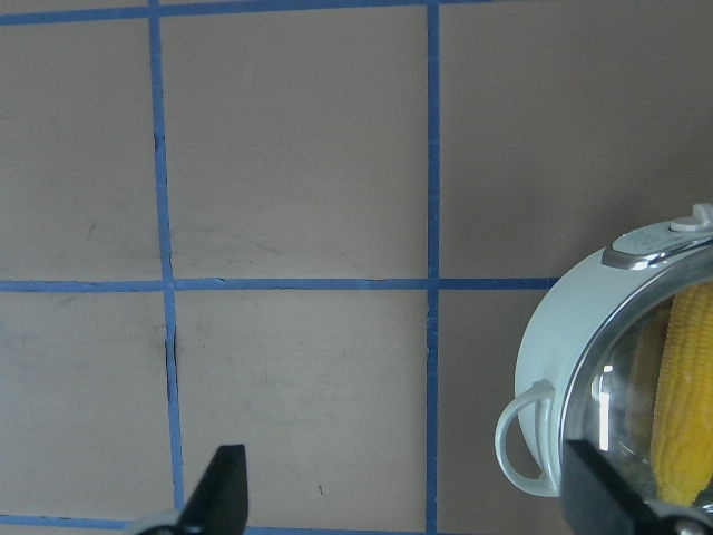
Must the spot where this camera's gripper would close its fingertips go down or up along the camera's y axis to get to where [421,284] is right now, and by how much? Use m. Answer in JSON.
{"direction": "up", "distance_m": 0.043}

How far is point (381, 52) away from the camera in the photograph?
433mm

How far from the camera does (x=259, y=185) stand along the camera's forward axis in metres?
0.454

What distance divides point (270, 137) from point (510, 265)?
236 millimetres

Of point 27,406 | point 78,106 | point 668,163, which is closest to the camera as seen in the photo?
point 668,163

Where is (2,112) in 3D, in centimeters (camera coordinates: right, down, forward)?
(-32.6, -14.0, 46.5)

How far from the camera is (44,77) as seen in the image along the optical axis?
459 millimetres

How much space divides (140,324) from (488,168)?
342mm

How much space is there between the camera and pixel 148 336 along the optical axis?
1.562 feet

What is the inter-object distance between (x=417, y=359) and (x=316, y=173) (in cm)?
18.6

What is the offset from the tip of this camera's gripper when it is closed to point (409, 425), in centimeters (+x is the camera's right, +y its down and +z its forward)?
(3.1, 8.5, 30.4)

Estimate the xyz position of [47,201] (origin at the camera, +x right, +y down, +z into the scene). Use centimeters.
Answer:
(-28.8, -6.0, 47.1)

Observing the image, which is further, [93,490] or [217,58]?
[93,490]

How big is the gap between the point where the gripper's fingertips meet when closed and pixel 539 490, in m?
0.219

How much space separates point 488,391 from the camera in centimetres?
45.6

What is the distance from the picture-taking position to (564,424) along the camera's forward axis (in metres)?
0.317

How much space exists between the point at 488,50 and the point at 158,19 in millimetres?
283

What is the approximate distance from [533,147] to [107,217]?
38.0 cm

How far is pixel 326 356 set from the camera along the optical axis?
1.523ft

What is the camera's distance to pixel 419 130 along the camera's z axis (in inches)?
17.22

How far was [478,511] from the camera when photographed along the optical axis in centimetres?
46.8

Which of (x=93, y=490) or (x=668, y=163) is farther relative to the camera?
(x=93, y=490)

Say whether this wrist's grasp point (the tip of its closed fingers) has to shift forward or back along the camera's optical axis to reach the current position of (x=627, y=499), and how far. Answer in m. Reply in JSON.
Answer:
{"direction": "back", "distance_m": 0.048}

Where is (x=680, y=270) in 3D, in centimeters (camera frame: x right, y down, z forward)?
(19.1, 0.2, 30.7)

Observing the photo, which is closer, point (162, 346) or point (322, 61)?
point (322, 61)

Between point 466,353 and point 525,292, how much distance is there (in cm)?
7.4

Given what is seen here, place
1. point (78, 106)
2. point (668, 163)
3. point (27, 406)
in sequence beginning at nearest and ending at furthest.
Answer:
point (668, 163) < point (78, 106) < point (27, 406)
